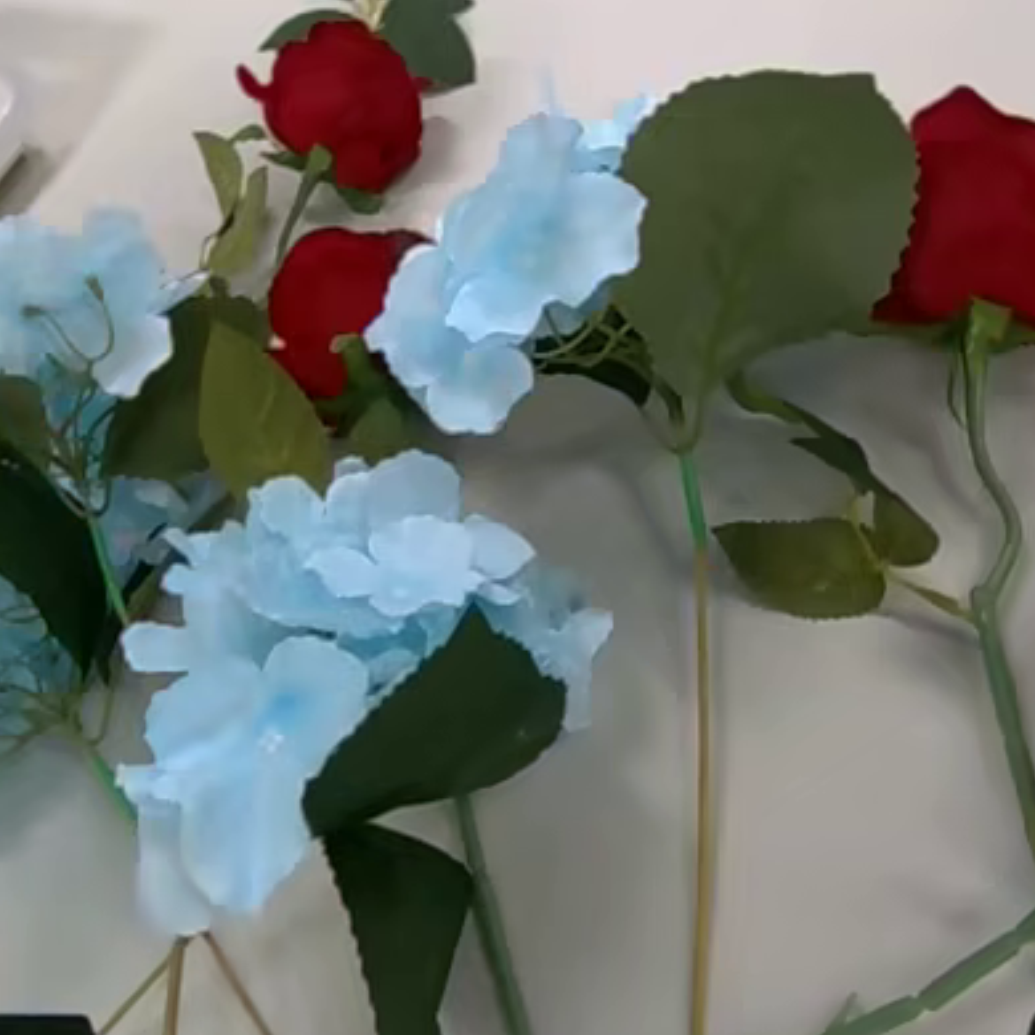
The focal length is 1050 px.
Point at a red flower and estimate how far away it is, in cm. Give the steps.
Location: (356, 94)
Opposite edges: (300, 40), (393, 180)
Apparent span = √((393 - 300)² + (180 - 40)²) = 168 px
Real span ≈ 7.3 cm
Depth = focal length × real span / apparent span = 1050 × 7.3 / 168 = 45.6 cm
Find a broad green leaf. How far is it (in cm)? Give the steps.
Location: (749, 218)
Opposite edges: (616, 288), (908, 137)
Apparent span = √((908 - 616)² + (288 - 137)²) = 329 px
Real span ≈ 8.8 cm
Depth = focal length × real span / apparent span = 1050 × 8.8 / 329 = 28.1 cm
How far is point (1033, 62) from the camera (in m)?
0.374
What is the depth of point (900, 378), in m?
0.342
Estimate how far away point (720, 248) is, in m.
0.304
